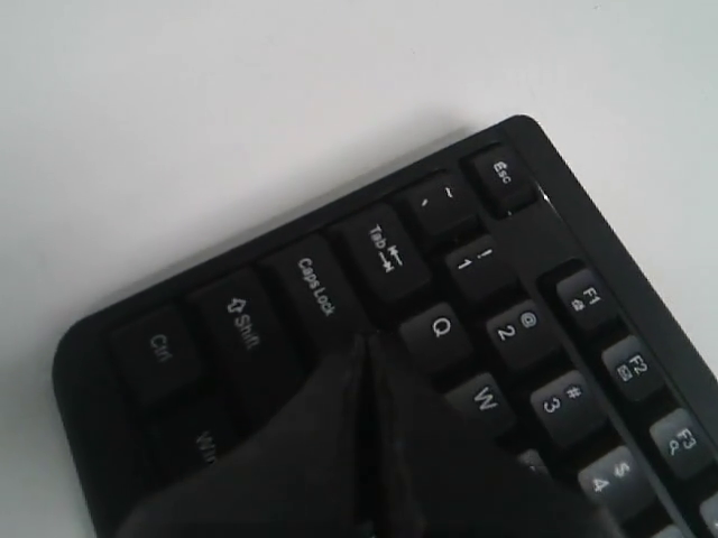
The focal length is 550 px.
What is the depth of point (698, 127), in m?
0.18
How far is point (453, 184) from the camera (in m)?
0.14
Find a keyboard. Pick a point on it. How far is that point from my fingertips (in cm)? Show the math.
Where the fingertips would meet: pixel (365, 402), depth ~ 12.0 cm
Keyboard: pixel (477, 254), depth ~ 13.8 cm
Forward = object depth - fingertip depth = 13.8 - 12.0 = 1.8 cm
Right of the fingertips ~ 2.8 cm
Down from the fingertips ~ -3.2 cm
Total distance = sqrt(forward**2 + right**2 + down**2) = sqrt(1.8**2 + 2.8**2 + (-3.2)**2) = 4.6 cm
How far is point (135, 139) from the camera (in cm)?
16.0
